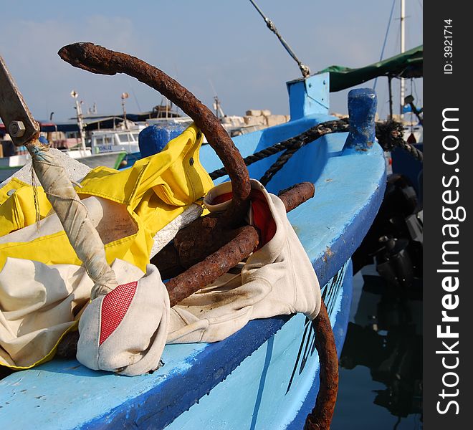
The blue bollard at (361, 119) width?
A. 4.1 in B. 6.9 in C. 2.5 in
A. 4.1 in
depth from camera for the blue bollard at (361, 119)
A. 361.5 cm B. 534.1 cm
A. 361.5 cm
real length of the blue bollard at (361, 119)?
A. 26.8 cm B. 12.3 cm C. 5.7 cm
A. 26.8 cm
